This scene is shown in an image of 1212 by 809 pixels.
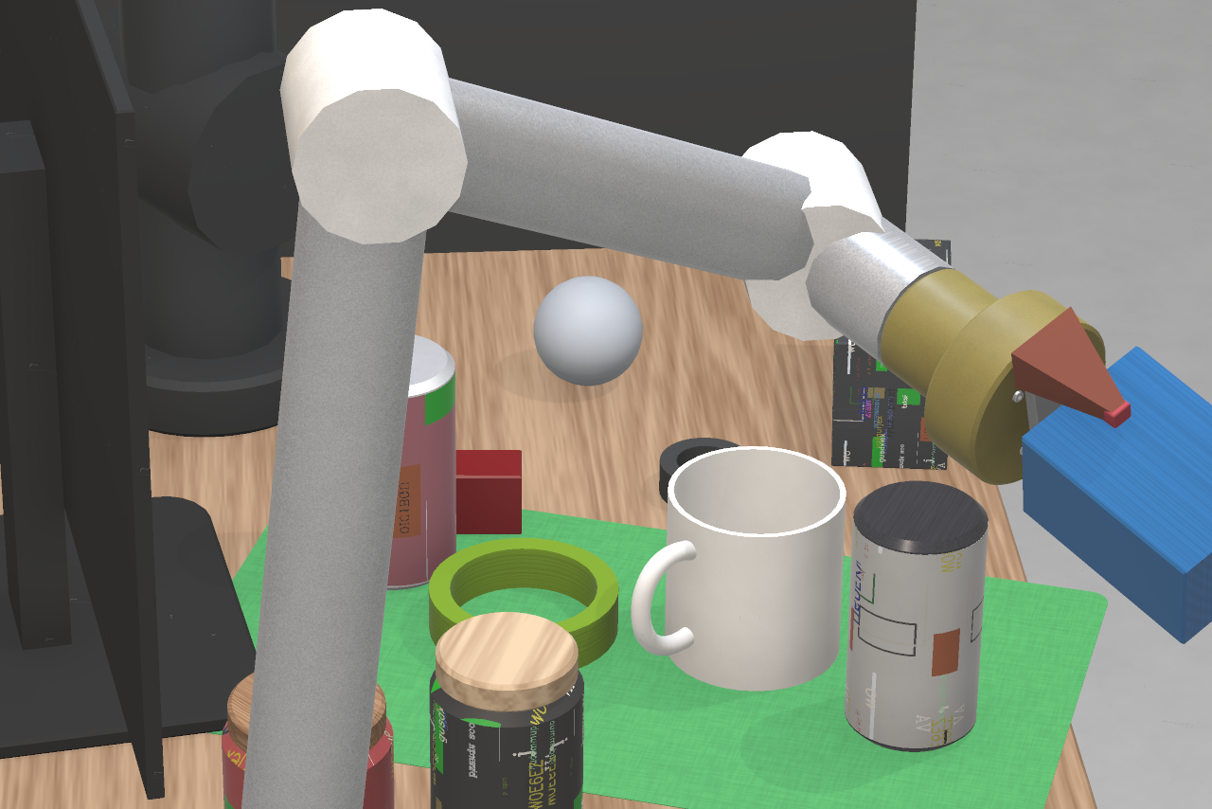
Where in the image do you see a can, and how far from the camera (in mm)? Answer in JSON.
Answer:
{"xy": [916, 615], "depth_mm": 2199}

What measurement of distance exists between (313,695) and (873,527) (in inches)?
18.89

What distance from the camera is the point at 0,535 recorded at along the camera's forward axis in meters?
2.394

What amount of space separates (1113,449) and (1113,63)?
128.46 inches

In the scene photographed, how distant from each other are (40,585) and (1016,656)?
499 millimetres

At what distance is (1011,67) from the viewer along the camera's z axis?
16.378ft

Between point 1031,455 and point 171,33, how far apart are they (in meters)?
0.772

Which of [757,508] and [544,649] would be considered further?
[757,508]

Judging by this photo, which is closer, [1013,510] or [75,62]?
[75,62]

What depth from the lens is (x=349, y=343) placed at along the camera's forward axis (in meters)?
1.710

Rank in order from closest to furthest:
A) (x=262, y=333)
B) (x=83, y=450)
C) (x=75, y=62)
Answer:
(x=75, y=62) < (x=83, y=450) < (x=262, y=333)

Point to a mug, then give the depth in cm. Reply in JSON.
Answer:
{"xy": [748, 569], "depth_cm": 225.5}

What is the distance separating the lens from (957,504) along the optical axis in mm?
2214

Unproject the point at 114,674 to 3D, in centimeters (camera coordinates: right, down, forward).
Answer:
(-23.2, 12.8, 213.4)

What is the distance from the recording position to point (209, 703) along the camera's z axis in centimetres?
225.6

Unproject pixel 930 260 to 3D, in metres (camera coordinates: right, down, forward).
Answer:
(0.134, -0.059, 1.872)

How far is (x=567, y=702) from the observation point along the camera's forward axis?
2.047m

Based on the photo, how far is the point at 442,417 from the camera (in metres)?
2.330

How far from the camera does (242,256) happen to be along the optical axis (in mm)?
2489
